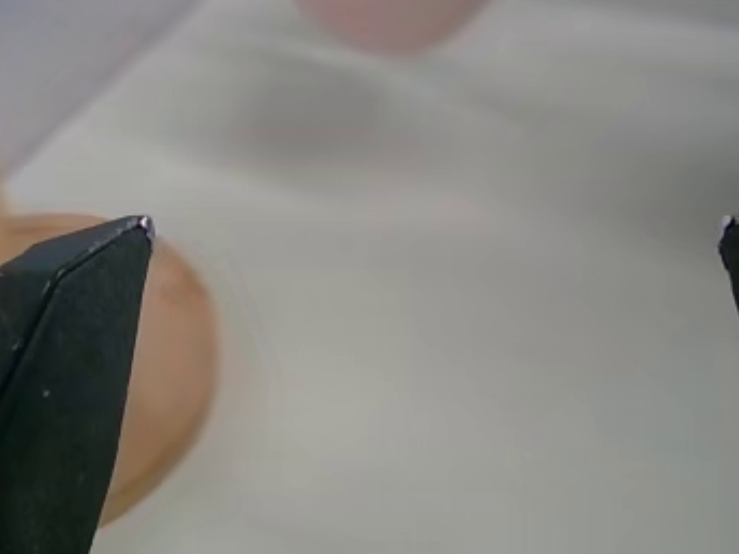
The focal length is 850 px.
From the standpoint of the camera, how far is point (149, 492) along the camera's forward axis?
245 millimetres

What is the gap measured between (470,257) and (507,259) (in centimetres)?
1.3

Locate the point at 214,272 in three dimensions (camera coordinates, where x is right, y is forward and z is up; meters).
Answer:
(-0.055, 0.302, 0.002)

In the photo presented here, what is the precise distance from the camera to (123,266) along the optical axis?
9.2 centimetres

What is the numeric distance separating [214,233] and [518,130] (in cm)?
13.8

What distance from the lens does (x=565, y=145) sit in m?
0.36

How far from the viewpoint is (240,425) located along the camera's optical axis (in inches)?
10.25

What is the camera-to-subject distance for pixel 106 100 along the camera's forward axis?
1.227 feet

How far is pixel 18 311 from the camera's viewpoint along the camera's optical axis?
7.2 centimetres

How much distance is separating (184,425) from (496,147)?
0.576 ft

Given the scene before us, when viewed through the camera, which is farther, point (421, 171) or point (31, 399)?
point (421, 171)

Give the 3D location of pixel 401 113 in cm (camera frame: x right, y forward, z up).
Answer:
(1.4, 36.9, 7.2)

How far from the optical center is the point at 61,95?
378 mm

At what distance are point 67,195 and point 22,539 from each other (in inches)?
11.04

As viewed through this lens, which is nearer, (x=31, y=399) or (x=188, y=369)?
(x=31, y=399)

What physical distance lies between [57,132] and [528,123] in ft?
0.66

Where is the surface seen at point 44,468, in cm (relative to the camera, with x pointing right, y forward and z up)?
(-2.7, 7.1, -1.6)

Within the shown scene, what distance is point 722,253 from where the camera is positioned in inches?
4.09

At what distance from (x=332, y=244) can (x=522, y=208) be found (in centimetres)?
7.6

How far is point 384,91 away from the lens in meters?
0.38
